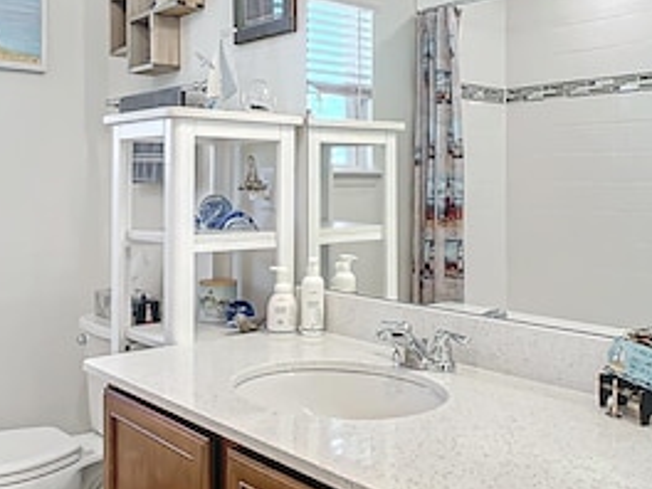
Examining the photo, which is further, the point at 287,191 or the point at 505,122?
the point at 287,191

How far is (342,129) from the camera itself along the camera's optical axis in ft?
6.40

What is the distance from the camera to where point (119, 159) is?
6.91 ft

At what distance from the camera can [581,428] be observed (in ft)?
3.92

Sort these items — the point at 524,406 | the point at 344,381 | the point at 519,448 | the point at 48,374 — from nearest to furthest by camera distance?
1. the point at 519,448
2. the point at 524,406
3. the point at 344,381
4. the point at 48,374

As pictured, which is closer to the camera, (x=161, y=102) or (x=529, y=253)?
(x=529, y=253)

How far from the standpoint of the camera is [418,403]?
4.99 feet

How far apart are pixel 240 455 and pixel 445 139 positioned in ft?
2.69

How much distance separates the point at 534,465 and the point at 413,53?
1013 millimetres

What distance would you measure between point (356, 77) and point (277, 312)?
2.08 feet

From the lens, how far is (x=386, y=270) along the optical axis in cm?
185

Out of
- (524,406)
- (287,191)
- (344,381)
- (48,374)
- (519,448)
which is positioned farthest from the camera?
(48,374)

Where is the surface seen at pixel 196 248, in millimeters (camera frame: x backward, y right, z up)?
(-1891, -316, -3)

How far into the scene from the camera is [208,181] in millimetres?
2416

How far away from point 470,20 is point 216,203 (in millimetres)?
949

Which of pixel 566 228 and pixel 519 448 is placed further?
pixel 566 228

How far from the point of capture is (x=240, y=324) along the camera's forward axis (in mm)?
2056

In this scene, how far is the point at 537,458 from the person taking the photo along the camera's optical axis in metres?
1.07

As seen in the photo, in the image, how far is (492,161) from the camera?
157 centimetres

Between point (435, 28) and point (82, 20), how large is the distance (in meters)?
1.74

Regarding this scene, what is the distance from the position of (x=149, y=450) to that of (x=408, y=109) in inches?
36.4

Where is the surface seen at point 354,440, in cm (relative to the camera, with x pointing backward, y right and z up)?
(-116, 5, -29)

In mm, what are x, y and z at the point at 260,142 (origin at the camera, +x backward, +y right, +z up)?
(-2110, -180, 293)
